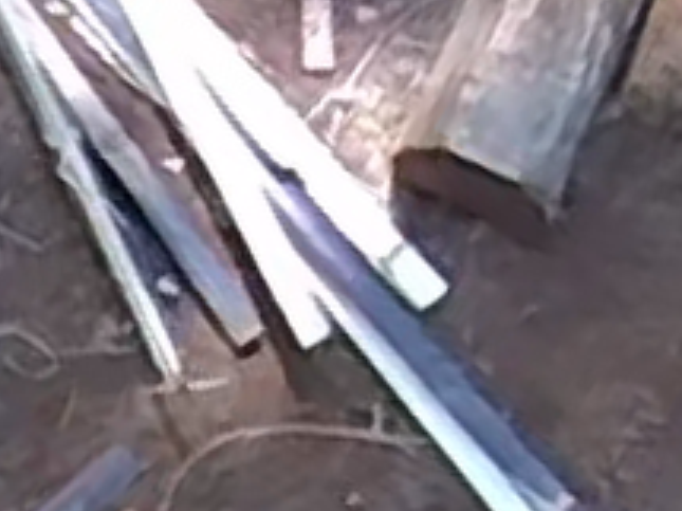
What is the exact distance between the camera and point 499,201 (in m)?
1.61

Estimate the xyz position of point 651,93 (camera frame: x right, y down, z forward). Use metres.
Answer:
(0.250, -0.130, 1.646)

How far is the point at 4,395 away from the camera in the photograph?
156.4cm

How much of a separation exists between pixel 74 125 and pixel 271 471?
32.6 cm

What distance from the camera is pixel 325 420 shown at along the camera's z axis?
1554 millimetres

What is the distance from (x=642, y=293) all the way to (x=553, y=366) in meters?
0.10

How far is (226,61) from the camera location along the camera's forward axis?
65.52 inches

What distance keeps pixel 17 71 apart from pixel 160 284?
0.23 meters

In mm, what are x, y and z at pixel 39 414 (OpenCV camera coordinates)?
(-236, 124, 1561)

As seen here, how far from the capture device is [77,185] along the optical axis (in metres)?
1.59

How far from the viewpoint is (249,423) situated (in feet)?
5.10

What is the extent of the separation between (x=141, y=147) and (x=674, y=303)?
0.44 metres

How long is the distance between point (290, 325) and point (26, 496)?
9.62 inches

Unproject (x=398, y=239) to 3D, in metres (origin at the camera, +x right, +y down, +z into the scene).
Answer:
(0.045, -0.012, 1.604)

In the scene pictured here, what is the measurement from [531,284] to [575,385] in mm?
89

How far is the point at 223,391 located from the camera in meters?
1.56

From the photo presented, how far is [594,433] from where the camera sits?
1.56m

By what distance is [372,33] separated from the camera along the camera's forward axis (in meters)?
1.69
